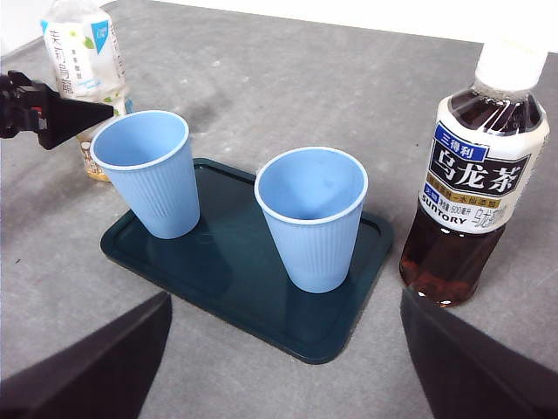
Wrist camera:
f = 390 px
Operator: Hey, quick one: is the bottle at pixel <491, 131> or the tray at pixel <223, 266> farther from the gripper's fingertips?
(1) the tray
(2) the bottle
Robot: 1
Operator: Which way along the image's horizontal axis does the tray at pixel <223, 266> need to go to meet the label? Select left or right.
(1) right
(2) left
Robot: 1
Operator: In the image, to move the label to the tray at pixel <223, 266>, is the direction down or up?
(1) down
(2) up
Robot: 1
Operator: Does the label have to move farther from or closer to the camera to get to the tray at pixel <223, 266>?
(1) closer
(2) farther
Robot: 2
